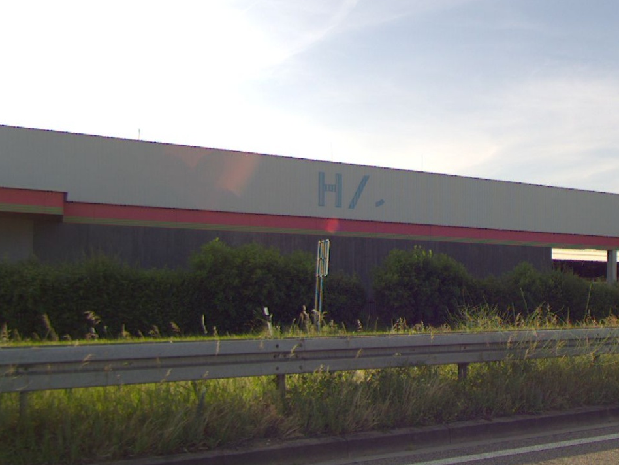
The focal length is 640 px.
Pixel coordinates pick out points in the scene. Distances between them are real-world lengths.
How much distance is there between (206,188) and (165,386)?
33275mm

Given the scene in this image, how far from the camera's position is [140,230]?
122ft

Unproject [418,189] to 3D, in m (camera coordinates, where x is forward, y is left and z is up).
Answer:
(43.02, -7.38, 2.78)

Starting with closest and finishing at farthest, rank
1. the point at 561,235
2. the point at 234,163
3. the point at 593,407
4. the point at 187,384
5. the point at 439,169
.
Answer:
the point at 187,384, the point at 593,407, the point at 234,163, the point at 439,169, the point at 561,235

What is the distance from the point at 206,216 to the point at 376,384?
33.0 metres

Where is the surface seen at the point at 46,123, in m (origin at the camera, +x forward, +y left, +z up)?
(35.78, 12.87, 5.11)

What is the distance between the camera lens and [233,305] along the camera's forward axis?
93.8 ft

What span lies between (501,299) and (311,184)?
1388 centimetres

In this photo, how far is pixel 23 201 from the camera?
103ft

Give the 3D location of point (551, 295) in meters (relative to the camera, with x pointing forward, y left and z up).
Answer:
(34.32, -13.55, -3.35)

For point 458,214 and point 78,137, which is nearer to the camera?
point 78,137

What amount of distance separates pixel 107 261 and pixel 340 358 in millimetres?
23051

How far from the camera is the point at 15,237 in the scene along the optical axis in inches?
1388

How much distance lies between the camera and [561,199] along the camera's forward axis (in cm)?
4736

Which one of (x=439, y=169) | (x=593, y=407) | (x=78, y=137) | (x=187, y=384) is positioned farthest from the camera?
(x=439, y=169)

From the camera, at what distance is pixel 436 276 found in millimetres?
31977

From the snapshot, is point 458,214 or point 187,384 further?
point 458,214

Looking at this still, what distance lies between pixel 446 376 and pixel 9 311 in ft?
75.5

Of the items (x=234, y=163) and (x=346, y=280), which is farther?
(x=234, y=163)

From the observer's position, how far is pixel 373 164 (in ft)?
138

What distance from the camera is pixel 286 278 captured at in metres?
29.9

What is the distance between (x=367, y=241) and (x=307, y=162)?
6105 mm

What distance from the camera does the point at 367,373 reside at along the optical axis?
5943 mm
